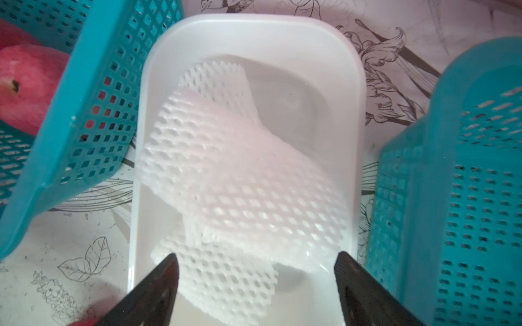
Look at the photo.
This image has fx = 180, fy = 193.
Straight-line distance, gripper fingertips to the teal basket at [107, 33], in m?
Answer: The gap between the jaw tips and the teal basket at [107, 33] is about 0.140 m.
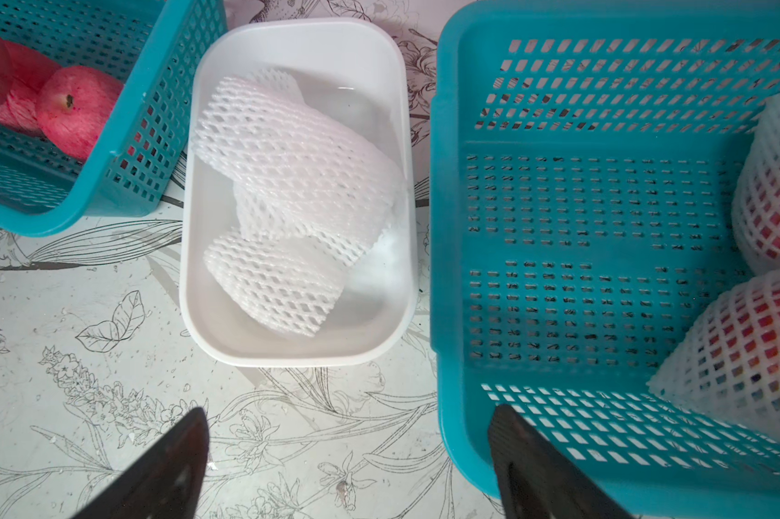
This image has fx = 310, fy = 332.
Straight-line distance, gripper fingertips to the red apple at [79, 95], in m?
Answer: The gap between the jaw tips and the red apple at [79, 95] is about 0.294 m.
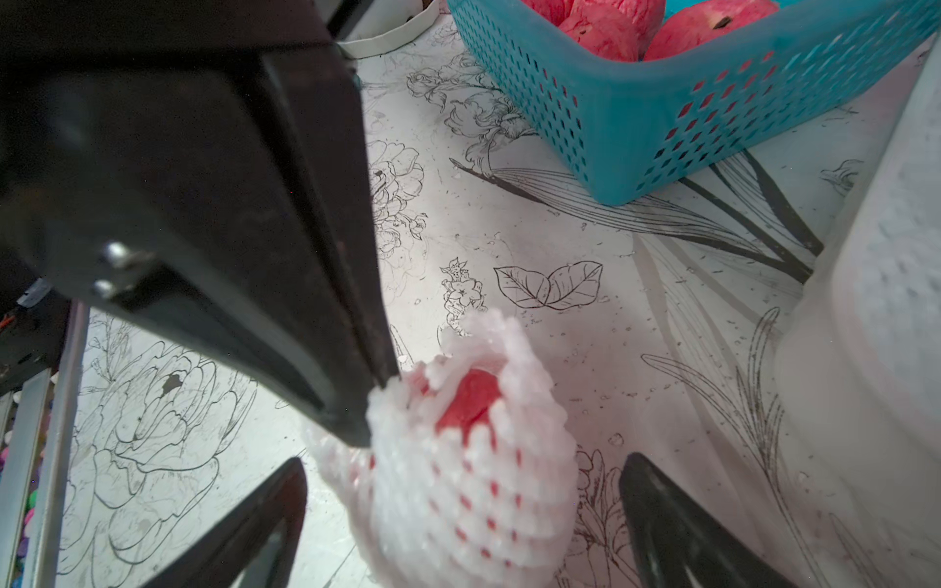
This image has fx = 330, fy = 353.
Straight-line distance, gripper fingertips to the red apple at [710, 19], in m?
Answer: The gap between the jaw tips and the red apple at [710, 19] is about 0.250 m.
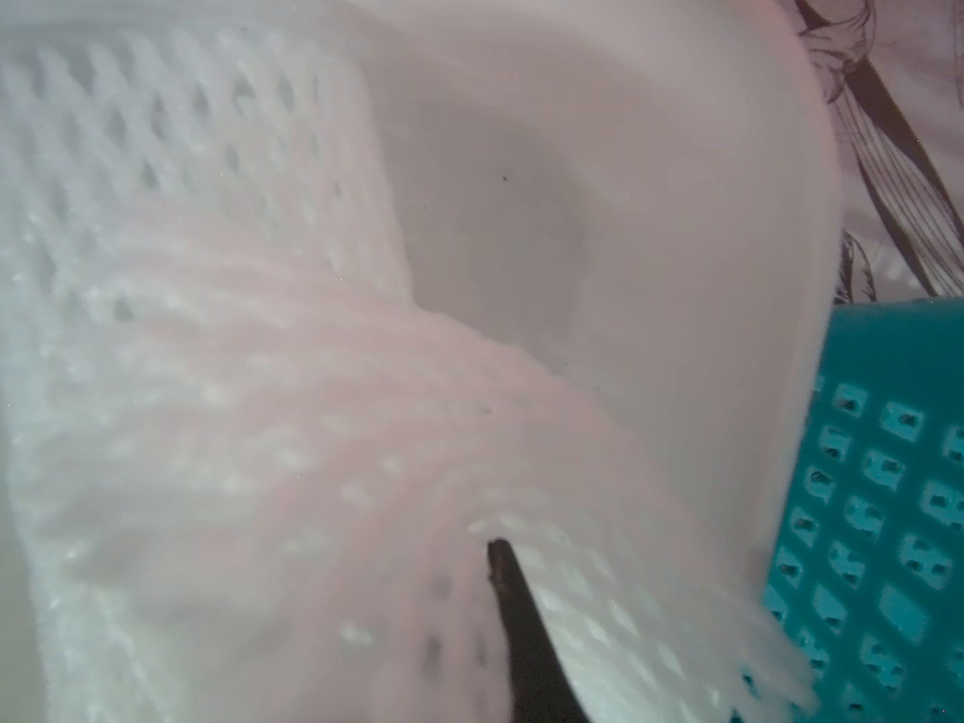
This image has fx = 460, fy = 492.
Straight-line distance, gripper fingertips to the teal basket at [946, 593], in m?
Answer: The gap between the jaw tips and the teal basket is about 0.086 m.
